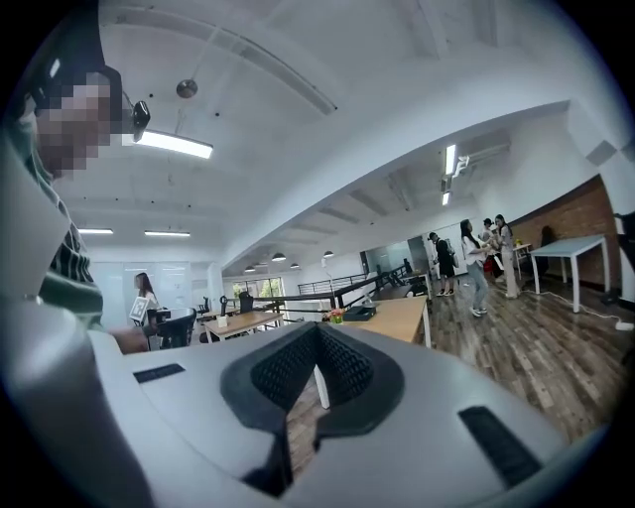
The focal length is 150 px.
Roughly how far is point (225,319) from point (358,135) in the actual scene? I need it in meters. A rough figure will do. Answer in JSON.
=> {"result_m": 2.9}
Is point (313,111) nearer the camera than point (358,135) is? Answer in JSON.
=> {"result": false}
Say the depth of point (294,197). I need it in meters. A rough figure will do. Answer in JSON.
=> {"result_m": 2.2}
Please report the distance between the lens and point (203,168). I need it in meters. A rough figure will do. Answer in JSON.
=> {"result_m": 2.4}
